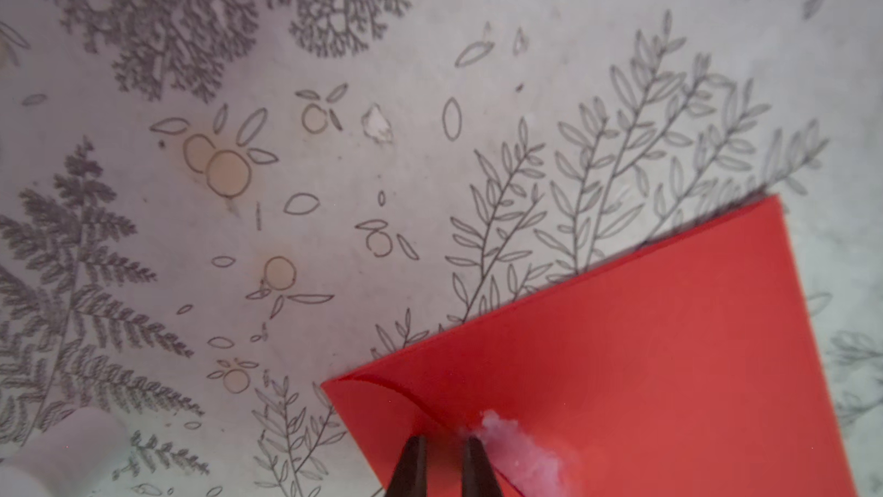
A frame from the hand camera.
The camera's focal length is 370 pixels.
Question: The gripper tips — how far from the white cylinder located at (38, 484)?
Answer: 9.9 cm

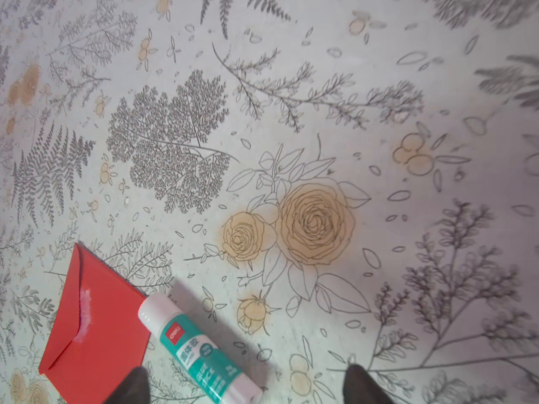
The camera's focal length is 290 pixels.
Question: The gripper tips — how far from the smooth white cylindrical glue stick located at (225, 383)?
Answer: 5.3 cm

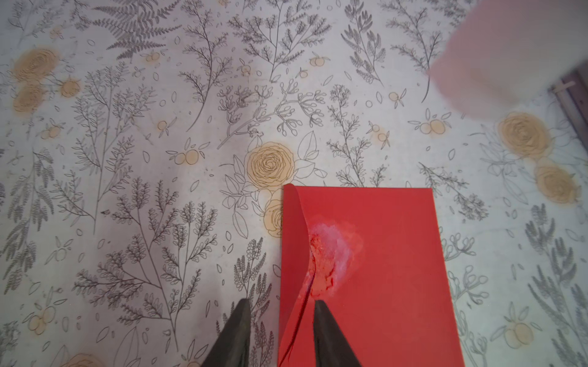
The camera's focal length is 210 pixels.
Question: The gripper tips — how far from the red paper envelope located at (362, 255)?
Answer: 6.5 cm

